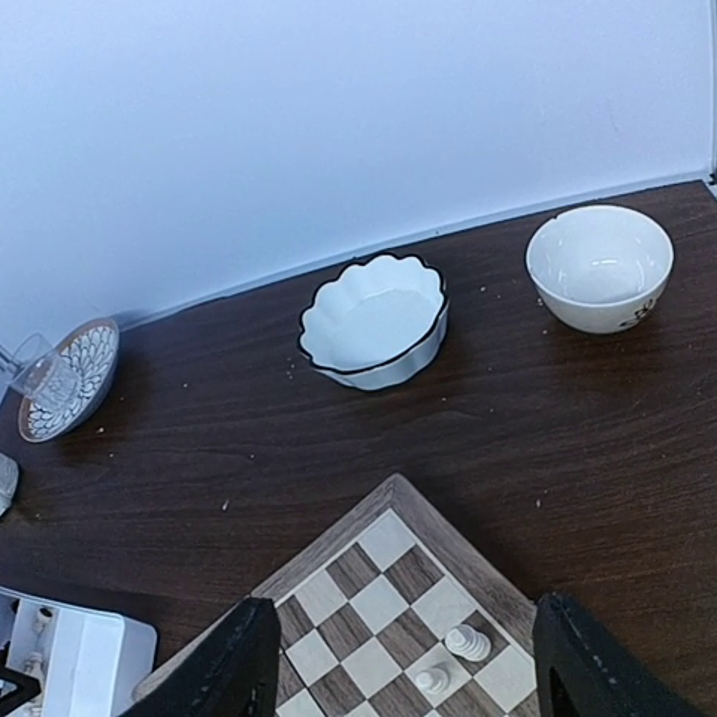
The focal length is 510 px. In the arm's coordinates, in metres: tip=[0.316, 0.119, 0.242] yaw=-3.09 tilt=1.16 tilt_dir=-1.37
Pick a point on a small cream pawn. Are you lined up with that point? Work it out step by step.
Small cream pawn: pixel (466, 643)
Going straight down, the gripper lands at: (531, 680)
Gap right in the image ≈ -0.034 m
Gap up in the image ≈ 0.027 m
Image right, in the arm's axes = (cos(yaw), sin(yaw)) = (cos(-3.09), sin(-3.09)) = (-0.999, -0.052)
Image up, in the arm's axes = (-sin(yaw), cos(yaw)) = (0.052, -0.999)
Move = gap right * image right + gap up * image up = -0.034 * (-0.999, -0.052) + 0.027 * (0.052, -0.999) = (0.035, -0.025) m
Goal = tip + move = (0.316, 0.119) + (0.035, -0.025) = (0.351, 0.094) m
Length of the move = sqrt(0.035^2 + (-0.025)^2) = 0.043 m
Lined up (within 0.02 m)? 0.043 >= 0.02, so no
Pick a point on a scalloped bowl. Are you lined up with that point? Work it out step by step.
Scalloped bowl: pixel (372, 321)
Going straight down, the gripper lands at: (531, 680)
Gap right in the image ≈ -0.105 m
Gap up in the image ≈ 0.326 m
Image right, in the arm's axes = (cos(yaw), sin(yaw)) = (cos(-3.09), sin(-3.09)) = (-0.999, -0.052)
Image up, in the arm's axes = (-sin(yaw), cos(yaw)) = (0.052, -0.999)
Move = gap right * image right + gap up * image up = -0.105 * (-0.999, -0.052) + 0.326 * (0.052, -0.999) = (0.122, -0.320) m
Goal = tip + move = (0.316, 0.119) + (0.122, -0.320) = (0.438, -0.201) m
Length of the move = sqrt(0.122^2 + (-0.320)^2) = 0.342 m
Lined up (within 0.02 m)? 0.342 >= 0.02, so no
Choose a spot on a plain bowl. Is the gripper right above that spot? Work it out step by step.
Plain bowl: pixel (598, 260)
Going straight down, the gripper lands at: (531, 680)
Gap right in the image ≈ 0.110 m
Gap up in the image ≈ 0.312 m
Image right, in the arm's axes = (cos(yaw), sin(yaw)) = (cos(-3.09), sin(-3.09)) = (-0.999, -0.052)
Image up, in the arm's axes = (-sin(yaw), cos(yaw)) = (0.052, -0.999)
Move = gap right * image right + gap up * image up = 0.110 * (-0.999, -0.052) + 0.312 * (0.052, -0.999) = (-0.094, -0.317) m
Goal = tip + move = (0.316, 0.119) + (-0.094, -0.317) = (0.222, -0.198) m
Length of the move = sqrt((-0.094)^2 + (-0.317)^2) = 0.331 m
Lined up (within 0.02 m)? 0.331 >= 0.02, so no
